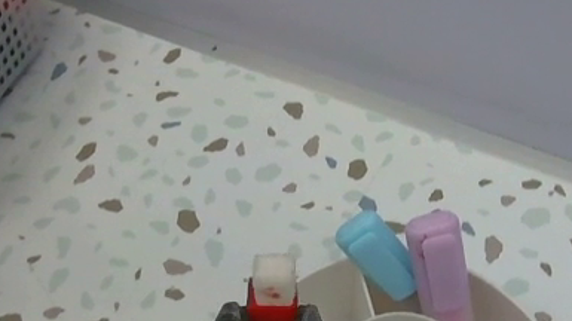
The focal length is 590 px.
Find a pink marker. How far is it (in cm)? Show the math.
Position in the image: (434, 237)
Opposite edges: (418, 289), (467, 281)
Apparent size = √((467 − 418)² + (289 − 281)²) = 50 px
Actual size ≈ 2.2 cm
Depth = focal length × actual size ÷ apparent size = 590 × 2.2 ÷ 50 = 26.0 cm
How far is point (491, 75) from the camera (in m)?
0.41
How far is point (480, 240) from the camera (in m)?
0.40
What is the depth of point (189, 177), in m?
0.44
